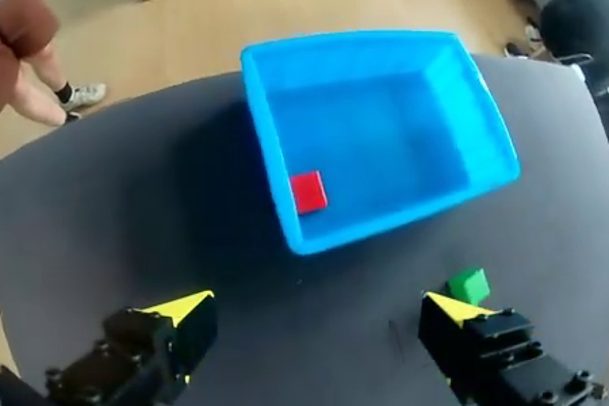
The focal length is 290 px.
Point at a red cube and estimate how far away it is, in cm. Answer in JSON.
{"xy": [309, 192], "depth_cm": 24.2}
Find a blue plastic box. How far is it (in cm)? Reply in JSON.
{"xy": [390, 113], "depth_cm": 28.9}
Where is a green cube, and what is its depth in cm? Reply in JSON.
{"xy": [468, 287], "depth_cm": 23.6}
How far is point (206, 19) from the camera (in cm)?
106.3
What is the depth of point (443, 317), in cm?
8.2
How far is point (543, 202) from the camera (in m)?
0.310
